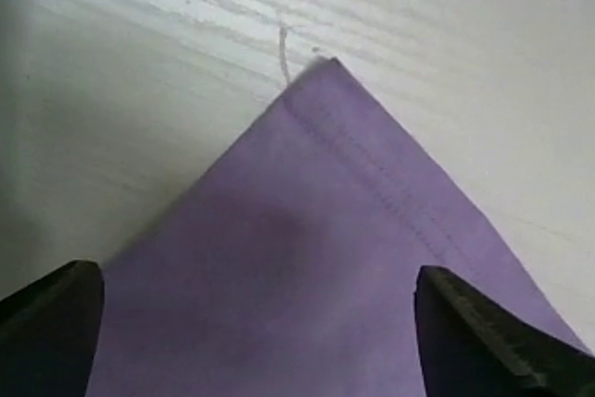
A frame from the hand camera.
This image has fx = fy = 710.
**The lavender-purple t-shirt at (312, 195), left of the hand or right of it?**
Right, as far as I can tell.

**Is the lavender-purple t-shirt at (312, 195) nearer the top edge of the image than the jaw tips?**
Yes.

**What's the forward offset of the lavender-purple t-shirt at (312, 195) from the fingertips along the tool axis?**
It's 4.7 centimetres.

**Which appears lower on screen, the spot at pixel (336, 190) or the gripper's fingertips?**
In the photo, the gripper's fingertips appear lower than the spot at pixel (336, 190).

